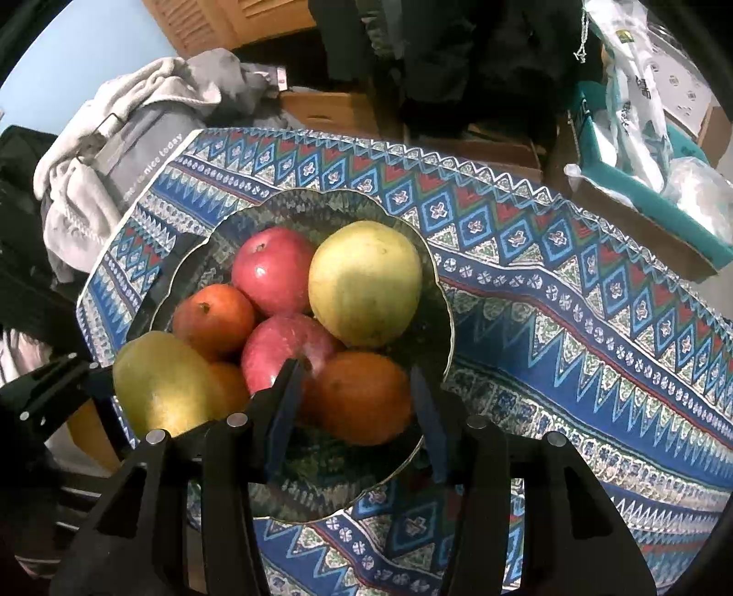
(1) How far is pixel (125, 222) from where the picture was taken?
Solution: 34.7 centimetres.
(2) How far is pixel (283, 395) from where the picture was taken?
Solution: 9.0 centimetres.
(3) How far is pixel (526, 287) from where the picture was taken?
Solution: 15.7 centimetres.
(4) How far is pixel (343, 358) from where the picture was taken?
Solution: 13.7 centimetres.
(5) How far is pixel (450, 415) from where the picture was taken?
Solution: 7.9 centimetres.
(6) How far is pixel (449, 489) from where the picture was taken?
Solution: 12.6 centimetres.
